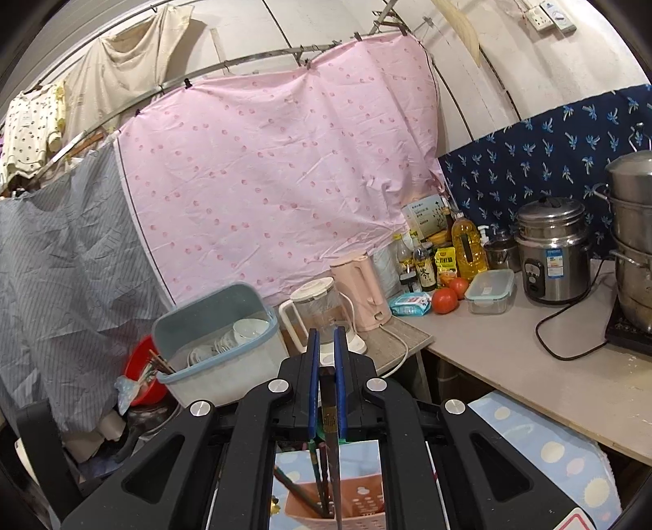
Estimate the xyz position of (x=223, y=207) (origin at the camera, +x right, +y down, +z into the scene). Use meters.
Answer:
(-0.360, -0.230, 0.802)

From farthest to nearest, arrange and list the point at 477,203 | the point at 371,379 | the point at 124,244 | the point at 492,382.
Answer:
the point at 477,203, the point at 124,244, the point at 492,382, the point at 371,379

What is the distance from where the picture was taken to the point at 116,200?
2.166ft

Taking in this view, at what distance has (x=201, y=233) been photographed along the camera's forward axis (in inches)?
31.18

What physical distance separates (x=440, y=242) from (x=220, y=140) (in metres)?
0.961

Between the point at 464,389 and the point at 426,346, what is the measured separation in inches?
11.44

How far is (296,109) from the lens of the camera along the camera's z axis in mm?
850

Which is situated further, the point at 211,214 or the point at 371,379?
the point at 211,214

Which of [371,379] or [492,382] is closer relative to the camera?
[371,379]

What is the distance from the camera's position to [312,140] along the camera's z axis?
0.885 metres

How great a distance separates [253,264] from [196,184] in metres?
0.358

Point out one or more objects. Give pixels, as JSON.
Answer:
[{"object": "holder", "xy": [359, 506]}]

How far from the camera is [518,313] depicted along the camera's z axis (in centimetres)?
56.0

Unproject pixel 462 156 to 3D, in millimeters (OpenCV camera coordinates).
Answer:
(577, -506, 893)

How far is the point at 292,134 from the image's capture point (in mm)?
859

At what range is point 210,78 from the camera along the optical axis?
698 mm

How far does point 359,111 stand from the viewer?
0.901 metres

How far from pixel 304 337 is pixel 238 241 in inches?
15.71
